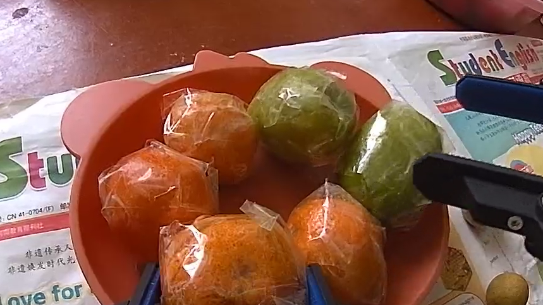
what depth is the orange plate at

The orange plate sits 15.2 cm from the camera.

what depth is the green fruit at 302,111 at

The green fruit at 302,111 sits 14.4 cm from the camera.

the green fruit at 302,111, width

The real width of the green fruit at 302,111 is roughly 4.1 cm.

